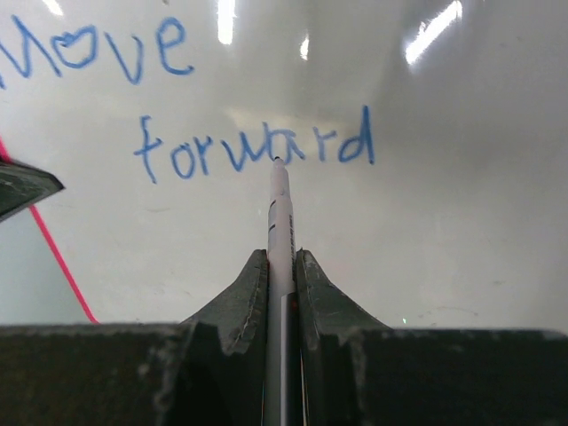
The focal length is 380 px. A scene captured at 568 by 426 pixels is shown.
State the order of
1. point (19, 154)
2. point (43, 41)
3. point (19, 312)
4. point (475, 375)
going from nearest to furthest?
1. point (475, 375)
2. point (43, 41)
3. point (19, 154)
4. point (19, 312)

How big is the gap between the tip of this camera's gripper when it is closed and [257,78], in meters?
0.111

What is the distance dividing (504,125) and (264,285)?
17.0 cm

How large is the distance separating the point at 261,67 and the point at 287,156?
0.179ft

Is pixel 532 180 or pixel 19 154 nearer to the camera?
pixel 532 180

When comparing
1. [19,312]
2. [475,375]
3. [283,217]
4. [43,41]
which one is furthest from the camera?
[19,312]

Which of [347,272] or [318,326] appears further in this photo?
[347,272]

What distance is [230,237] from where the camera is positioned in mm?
279

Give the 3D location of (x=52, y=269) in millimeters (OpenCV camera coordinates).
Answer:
(-245, 60, 402)

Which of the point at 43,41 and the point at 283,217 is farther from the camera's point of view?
the point at 43,41

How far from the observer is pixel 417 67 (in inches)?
7.63

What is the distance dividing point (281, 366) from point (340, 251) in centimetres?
18.0

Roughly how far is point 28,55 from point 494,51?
0.841 ft

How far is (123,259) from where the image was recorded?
0.309 m

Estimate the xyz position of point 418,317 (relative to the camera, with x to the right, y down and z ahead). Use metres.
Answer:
(0.105, 0.081, 0.295)

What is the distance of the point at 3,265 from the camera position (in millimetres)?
425

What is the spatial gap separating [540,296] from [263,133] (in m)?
0.223

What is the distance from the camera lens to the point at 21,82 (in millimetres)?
234

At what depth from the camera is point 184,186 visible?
0.851 feet

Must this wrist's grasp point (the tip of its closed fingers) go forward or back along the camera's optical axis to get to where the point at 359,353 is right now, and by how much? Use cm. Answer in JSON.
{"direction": "back", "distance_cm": 11.1}

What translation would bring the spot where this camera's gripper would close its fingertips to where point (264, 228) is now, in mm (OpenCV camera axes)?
(-14, -7, 119)

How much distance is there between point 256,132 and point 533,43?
5.79 inches

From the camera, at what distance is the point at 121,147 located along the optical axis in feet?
0.818

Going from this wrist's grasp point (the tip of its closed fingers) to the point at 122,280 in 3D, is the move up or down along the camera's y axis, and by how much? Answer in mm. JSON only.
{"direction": "down", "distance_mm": 39}

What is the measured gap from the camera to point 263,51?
202 millimetres

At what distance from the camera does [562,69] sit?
0.601 ft

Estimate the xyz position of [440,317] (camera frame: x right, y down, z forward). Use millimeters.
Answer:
(120, 80, 291)
